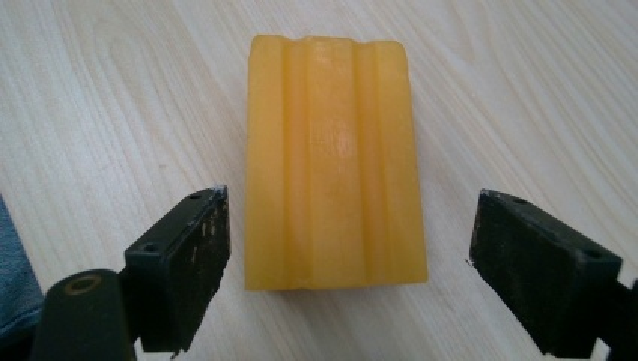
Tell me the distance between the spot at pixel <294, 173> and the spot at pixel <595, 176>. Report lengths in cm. about 17.3 cm
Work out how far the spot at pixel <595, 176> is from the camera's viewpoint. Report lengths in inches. about 7.2 in
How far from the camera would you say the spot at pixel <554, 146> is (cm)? about 18.3 cm
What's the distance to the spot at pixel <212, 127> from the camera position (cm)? about 16.3 cm
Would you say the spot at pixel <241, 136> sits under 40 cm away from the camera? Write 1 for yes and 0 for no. 1
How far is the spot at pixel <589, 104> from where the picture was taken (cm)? about 19.1 cm
